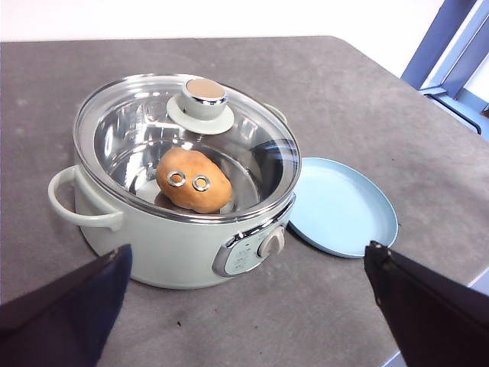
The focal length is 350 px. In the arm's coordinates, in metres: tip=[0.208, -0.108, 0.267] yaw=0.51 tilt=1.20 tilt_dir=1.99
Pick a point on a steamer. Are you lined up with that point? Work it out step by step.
Steamer: pixel (184, 221)
Where the gripper would land, going straight down: below the image
Gap right in the image ≈ -0.028 m
Gap up in the image ≈ 0.118 m
Image right, in the arm's axes = (cos(yaw), sin(yaw)) = (cos(0.51), sin(0.51)) = (0.873, 0.488)
Image up, in the arm's axes = (-sin(yaw), cos(yaw)) = (-0.488, 0.873)
Move = gap right × image right + gap up × image up = -0.028 × (0.873, 0.488) + 0.118 × (-0.488, 0.873) = (-0.082, 0.089) m
New position = tip + move = (0.208, -0.108) + (-0.082, 0.089) = (0.126, -0.019) m
Distance to move = √((-0.082)² + 0.089²) = 0.121 m
Lined up (within 0.02 m)? 0.121 ≥ 0.02, so no
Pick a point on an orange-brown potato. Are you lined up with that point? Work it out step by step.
Orange-brown potato: pixel (193, 179)
Where the gripper would land, going straight down: below the image
Gap right in the image ≈ -0.027 m
Gap up in the image ≈ 0.200 m
Image right, in the arm's axes = (cos(yaw), sin(yaw)) = (cos(0.51), sin(0.51)) = (0.873, 0.488)
Image up, in the arm's axes = (-sin(yaw), cos(yaw)) = (-0.488, 0.873)
Move = gap right × image right + gap up × image up = -0.027 × (0.873, 0.488) + 0.200 × (-0.488, 0.873) = (-0.121, 0.161) m
New position = tip + move = (0.208, -0.108) + (-0.121, 0.161) = (0.087, 0.053) m
Distance to move = √((-0.121)² + 0.161²) = 0.201 m
Lined up (within 0.02 m)? 0.201 ≥ 0.02, so no
